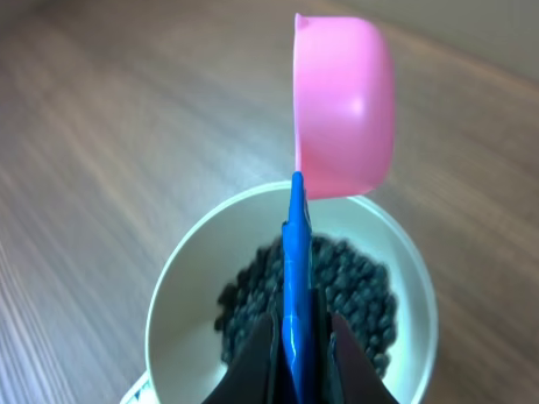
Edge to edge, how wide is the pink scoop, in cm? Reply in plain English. I'd say 4 cm.
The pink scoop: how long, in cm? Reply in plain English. Maybe 7 cm.
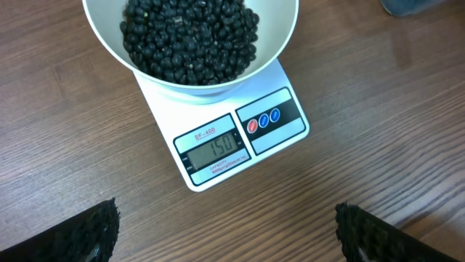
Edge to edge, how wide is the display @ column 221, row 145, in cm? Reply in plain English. I'd say 2 cm.
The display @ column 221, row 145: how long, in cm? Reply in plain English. Maybe 5 cm.
